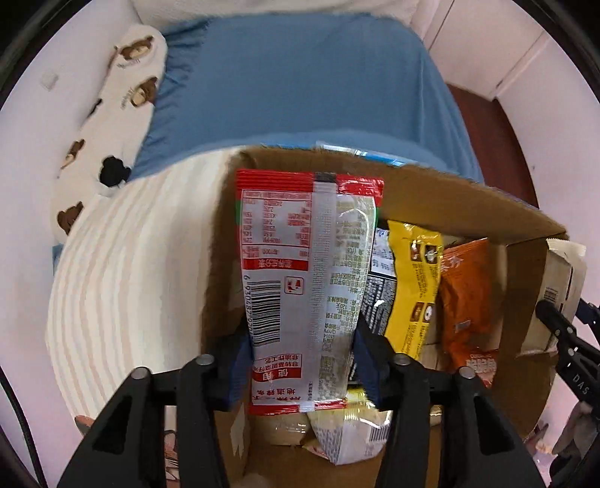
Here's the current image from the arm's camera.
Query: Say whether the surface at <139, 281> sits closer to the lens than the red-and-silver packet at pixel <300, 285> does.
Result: no
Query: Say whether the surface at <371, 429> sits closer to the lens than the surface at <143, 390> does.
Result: no
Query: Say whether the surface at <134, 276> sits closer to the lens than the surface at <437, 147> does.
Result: yes
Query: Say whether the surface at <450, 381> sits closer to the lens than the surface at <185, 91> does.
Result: yes
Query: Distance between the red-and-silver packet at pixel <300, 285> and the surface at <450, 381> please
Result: 2.8 inches
